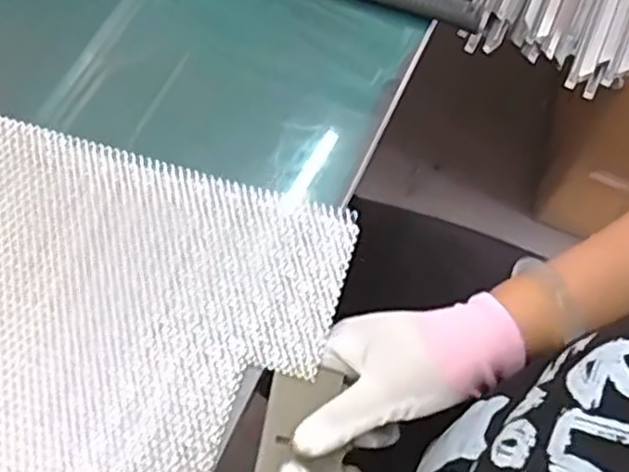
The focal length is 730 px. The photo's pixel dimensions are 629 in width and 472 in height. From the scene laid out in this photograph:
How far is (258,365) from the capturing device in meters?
0.437

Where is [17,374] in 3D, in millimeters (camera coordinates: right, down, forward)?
(-167, 77, 433)

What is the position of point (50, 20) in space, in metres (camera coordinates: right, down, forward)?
(-0.335, -0.275, 0.936)

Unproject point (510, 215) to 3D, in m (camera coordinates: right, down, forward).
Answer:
(0.346, -0.036, 1.274)

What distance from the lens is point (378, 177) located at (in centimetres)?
129.9

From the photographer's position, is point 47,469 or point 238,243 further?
point 238,243

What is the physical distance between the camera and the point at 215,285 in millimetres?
450

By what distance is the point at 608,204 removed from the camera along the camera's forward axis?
3.516ft

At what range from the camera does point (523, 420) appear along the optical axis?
1.045 feet

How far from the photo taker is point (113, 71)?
1.009m

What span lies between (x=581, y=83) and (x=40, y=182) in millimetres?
518

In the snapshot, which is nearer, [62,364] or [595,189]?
[62,364]

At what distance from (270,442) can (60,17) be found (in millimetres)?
713

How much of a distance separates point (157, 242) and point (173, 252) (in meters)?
0.012

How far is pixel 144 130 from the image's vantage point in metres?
1.084

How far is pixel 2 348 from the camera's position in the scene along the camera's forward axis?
0.438m

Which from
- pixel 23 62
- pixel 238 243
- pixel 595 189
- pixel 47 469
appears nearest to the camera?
pixel 47 469

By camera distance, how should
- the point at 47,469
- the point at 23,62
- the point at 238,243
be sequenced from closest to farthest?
the point at 47,469 < the point at 238,243 < the point at 23,62

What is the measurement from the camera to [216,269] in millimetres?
452

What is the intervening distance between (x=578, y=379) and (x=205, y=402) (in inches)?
8.59

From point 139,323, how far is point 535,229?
97.5cm

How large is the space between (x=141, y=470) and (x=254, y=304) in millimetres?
108
